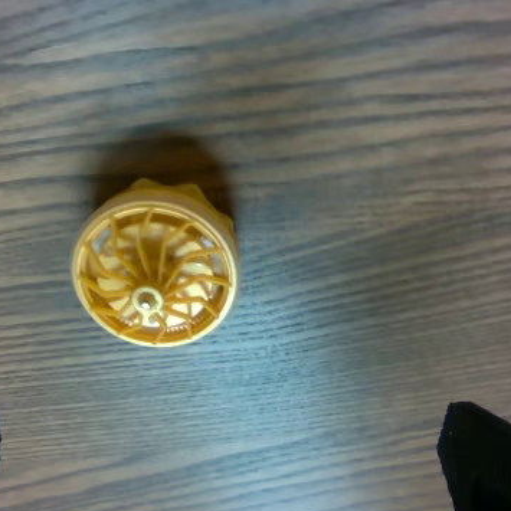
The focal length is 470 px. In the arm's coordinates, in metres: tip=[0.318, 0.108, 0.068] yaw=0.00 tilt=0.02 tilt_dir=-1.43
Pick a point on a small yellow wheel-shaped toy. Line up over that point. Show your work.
Small yellow wheel-shaped toy: at (156, 249)
Spot straight below the gripper: (211, 296)
Gap right in the image: about -0.017 m
Gap up in the image: about 0.016 m
Image right, in the arm's axes = (cos(yaw), sin(yaw)) = (cos(0.00), sin(0.00)) = (1.000, 0.000)
Image up, in the arm's axes = (-sin(yaw), cos(yaw)) = (0.000, 1.000)
Move = gap right * image right + gap up * image up = -0.017 * (1.000, 0.000) + 0.016 * (0.000, 1.000) = (-0.017, 0.016) m
Target = tip + move = (0.318, 0.108) + (-0.017, 0.016) = (0.301, 0.124) m
Distance to move = sqrt((-0.017)^2 + 0.016^2) = 0.023 m
Lined up already (within 0.02 m)? 0.023 >= 0.02, so no
